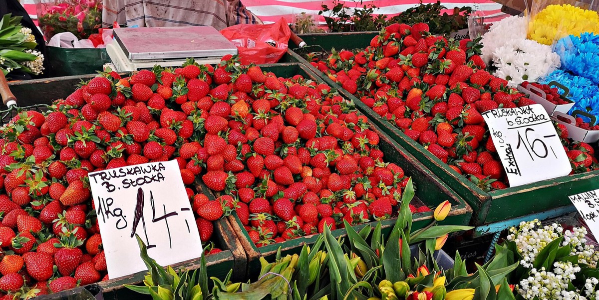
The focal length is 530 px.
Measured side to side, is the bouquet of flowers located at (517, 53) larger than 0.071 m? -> Yes
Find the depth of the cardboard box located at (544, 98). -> 1.14 m
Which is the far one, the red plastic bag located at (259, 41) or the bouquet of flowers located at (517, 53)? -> The red plastic bag
